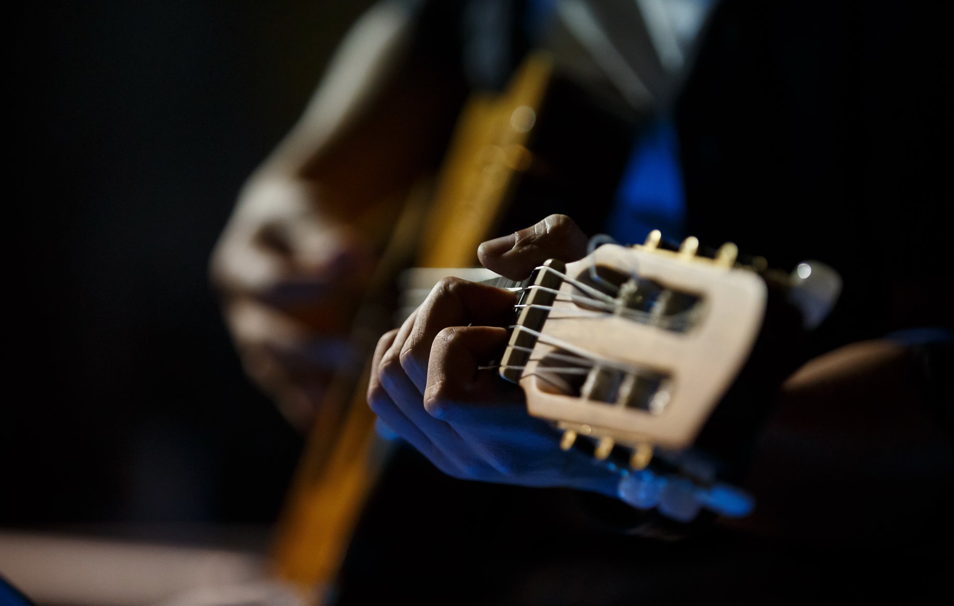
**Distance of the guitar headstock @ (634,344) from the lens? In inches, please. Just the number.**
10.6

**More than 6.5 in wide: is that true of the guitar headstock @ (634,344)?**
no

